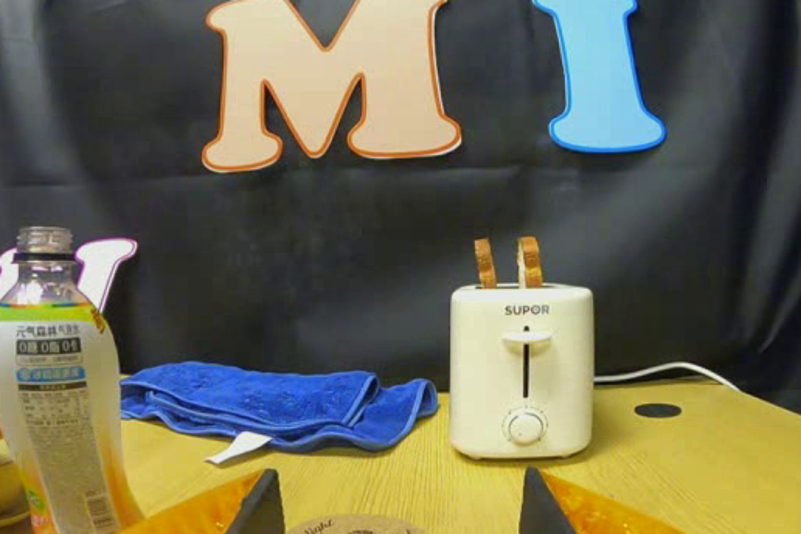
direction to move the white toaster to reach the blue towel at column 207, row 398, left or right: left
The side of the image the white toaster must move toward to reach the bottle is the left.
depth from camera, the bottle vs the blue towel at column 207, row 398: closer
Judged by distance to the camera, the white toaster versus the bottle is farther.
